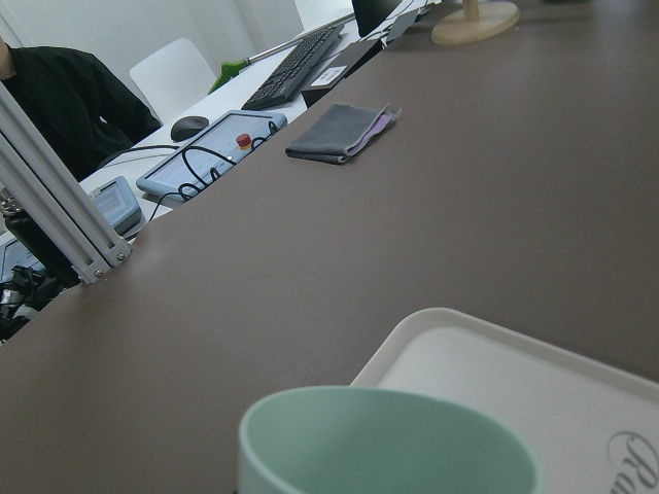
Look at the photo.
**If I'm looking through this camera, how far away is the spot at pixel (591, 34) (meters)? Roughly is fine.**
about 0.68 meters

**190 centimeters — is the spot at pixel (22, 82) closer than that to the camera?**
yes

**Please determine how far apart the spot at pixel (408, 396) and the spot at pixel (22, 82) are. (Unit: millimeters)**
about 1534 millimeters

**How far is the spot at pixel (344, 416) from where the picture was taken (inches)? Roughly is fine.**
about 7 inches

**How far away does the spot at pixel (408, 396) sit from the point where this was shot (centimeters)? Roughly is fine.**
about 17 centimeters

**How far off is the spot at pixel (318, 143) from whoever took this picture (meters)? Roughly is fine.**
about 0.68 meters

